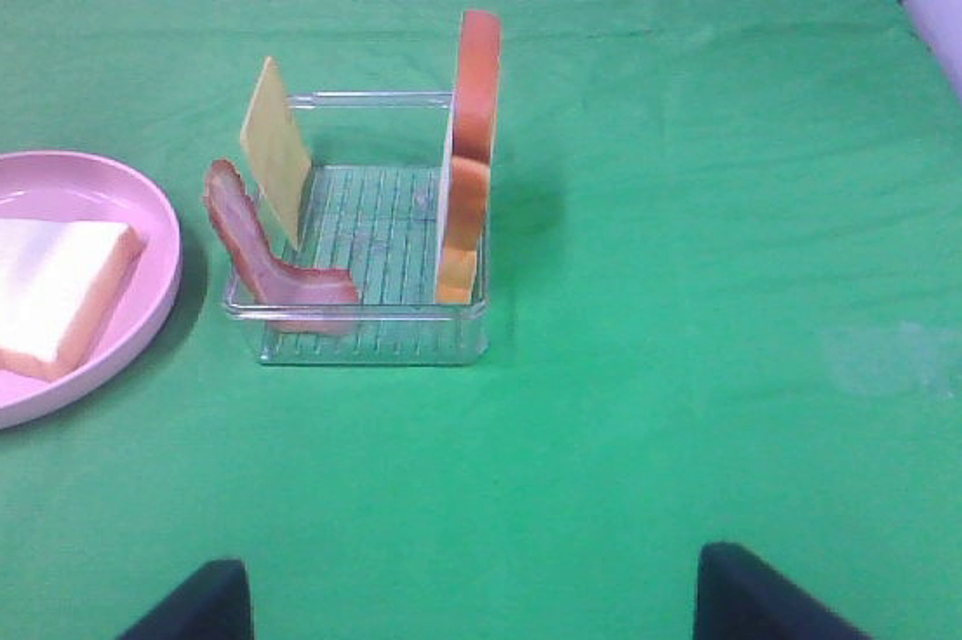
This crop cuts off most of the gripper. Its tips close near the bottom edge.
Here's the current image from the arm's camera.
State the distance between the gripper fingertips and the bread slice located at (7, 294). [centimetres]
Distance is 43.2 cm.
Tell me the distance between the camera and the bacon located at (275, 282). [centimetres]
I'd say 46.9 cm.
The bacon located at (275, 282), left of the hand or right of it?
Hmm, left.
